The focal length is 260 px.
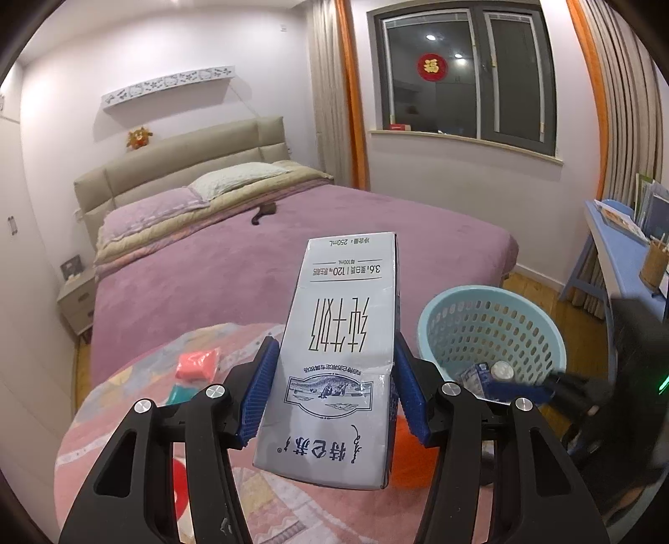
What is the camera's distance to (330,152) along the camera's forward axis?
92.98 inches

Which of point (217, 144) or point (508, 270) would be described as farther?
point (217, 144)

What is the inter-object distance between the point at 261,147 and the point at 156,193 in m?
1.004

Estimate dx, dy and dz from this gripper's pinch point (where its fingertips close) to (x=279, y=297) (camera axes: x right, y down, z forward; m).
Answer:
(-0.164, 0.025, 0.619)

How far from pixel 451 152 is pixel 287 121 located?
5.236 ft

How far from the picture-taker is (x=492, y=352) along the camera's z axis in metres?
0.467

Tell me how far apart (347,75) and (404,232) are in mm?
1793

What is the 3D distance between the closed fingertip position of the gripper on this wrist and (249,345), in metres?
0.236

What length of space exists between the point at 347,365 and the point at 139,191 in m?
2.017

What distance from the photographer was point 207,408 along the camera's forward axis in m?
0.066

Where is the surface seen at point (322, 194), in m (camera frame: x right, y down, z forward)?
(-0.085, -0.540, 1.630)

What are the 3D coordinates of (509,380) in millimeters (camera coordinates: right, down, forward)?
(353, 208, 401)

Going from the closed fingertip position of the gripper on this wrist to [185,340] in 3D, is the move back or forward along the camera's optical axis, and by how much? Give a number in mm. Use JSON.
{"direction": "forward", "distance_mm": 216}

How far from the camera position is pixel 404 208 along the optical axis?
4.278ft

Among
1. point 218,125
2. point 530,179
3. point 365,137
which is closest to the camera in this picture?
point 530,179

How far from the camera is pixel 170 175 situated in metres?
1.526

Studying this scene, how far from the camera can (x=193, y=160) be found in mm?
1623

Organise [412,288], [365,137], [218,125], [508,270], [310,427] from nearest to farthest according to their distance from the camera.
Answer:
[310,427]
[412,288]
[508,270]
[218,125]
[365,137]

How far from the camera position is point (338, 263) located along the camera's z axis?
13.7 cm

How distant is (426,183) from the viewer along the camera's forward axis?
1913mm

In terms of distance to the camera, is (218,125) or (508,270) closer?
(508,270)

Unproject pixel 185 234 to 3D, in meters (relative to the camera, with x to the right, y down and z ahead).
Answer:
(-0.845, -0.241, 1.265)

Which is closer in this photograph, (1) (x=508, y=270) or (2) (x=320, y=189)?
(1) (x=508, y=270)

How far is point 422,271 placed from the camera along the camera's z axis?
80.5cm

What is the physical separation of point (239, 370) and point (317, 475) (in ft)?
0.168

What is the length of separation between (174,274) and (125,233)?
1.951 ft

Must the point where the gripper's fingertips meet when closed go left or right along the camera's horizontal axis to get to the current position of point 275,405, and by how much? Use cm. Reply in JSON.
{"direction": "left", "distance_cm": 2.5}
